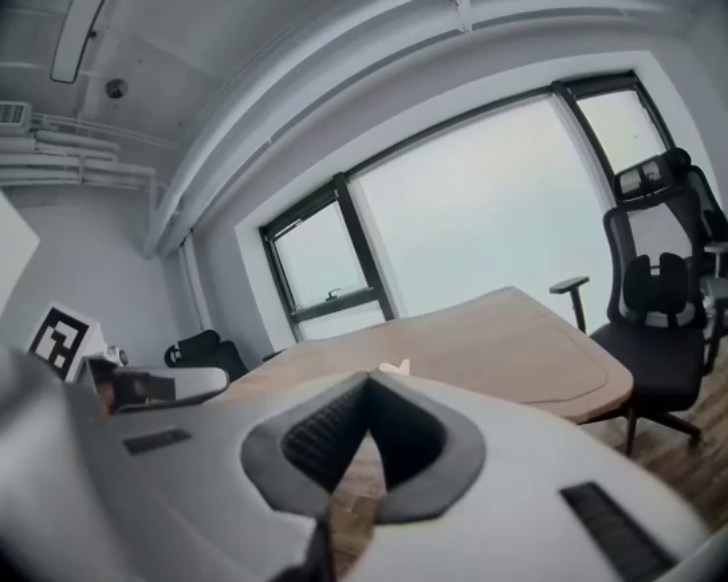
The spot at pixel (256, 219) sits 150.9 cm from the camera.
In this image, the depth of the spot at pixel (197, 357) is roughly 127.5 cm.
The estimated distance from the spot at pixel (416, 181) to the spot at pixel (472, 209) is 41.1 cm.
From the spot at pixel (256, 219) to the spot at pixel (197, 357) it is 119.9 cm.
